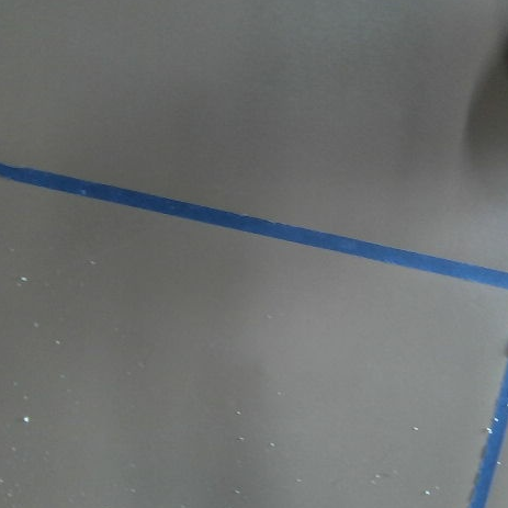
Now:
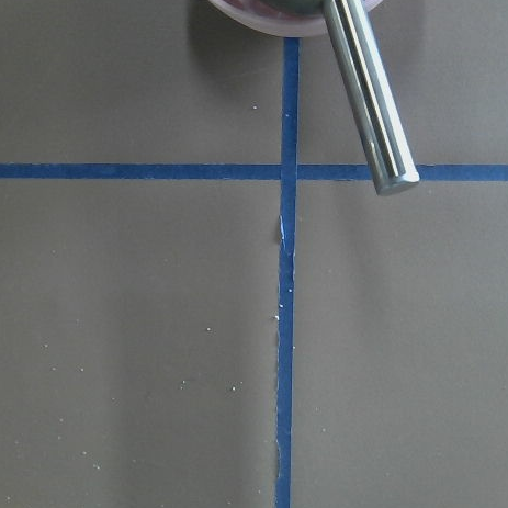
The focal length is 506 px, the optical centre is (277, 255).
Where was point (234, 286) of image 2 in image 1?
[452, 391]
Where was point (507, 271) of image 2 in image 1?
out of view
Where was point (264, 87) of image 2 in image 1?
out of view
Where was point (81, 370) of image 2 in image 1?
[271, 445]
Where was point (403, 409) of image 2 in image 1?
out of view
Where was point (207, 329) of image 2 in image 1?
[415, 429]
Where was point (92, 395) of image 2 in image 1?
[277, 473]
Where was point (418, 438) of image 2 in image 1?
out of view
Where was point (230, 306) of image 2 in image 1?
[444, 410]
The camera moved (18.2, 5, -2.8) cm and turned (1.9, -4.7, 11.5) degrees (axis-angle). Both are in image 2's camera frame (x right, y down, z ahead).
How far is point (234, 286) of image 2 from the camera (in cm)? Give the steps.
Same point in image 1: (452, 391)
Lens distortion: small
With the camera's turn undone = (452, 391) rotated by (-1.9, 4.7, -11.5) degrees = (528, 370)
Parallax in x = 528 − 234 = 294 px
Pixels from centre = 528 − 277 = 251 px
Depth = (focal length × move right − pixels from centre × move ahead) / parallax = (506 × 18.2 − 251 × (-2.8)) / 294 = (9209.2 − (-702.8)) / 294 = 9912 / 294 = 33.7 cm
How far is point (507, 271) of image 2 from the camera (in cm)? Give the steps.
Same point in image 1: out of view, so can't triangulate
Depth by eye ≈ 32.5 cm
